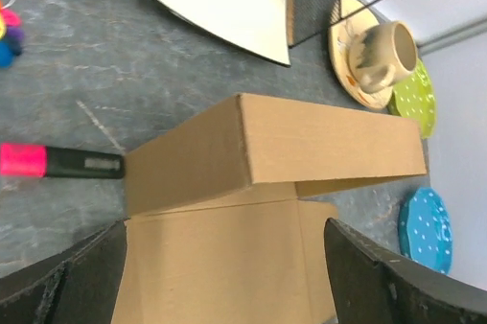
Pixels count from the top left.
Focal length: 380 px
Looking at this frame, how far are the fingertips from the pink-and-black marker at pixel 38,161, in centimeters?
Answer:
22.8 centimeters.
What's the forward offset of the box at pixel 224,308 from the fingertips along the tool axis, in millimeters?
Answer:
82 millimeters.
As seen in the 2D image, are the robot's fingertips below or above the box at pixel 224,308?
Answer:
Above.
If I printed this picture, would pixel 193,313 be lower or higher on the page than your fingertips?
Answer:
Lower.
